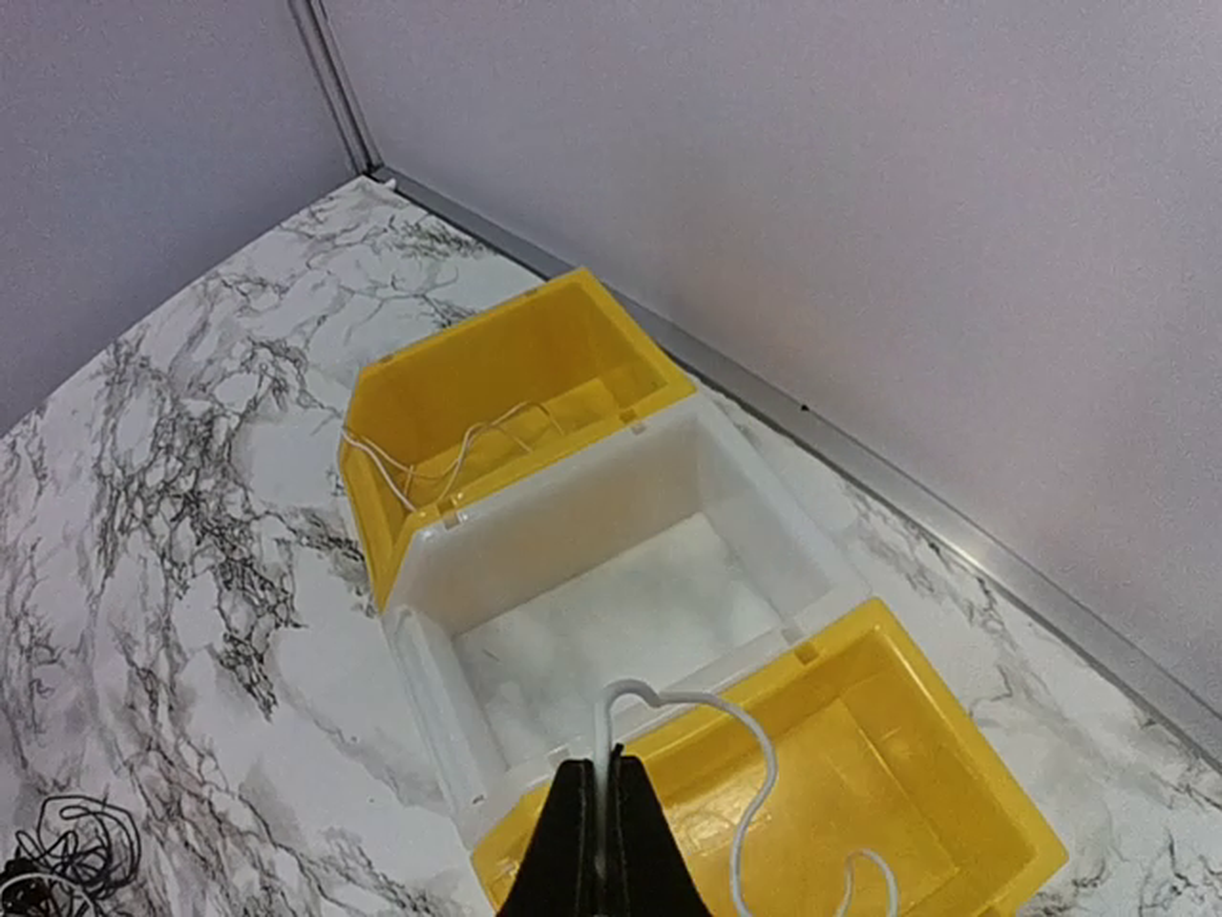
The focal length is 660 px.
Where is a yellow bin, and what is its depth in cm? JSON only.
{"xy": [548, 371], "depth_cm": 39.4}
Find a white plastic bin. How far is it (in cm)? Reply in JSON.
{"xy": [655, 558], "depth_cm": 32.9}
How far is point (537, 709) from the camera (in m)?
0.29
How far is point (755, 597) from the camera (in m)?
0.30
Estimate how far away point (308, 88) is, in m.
0.67
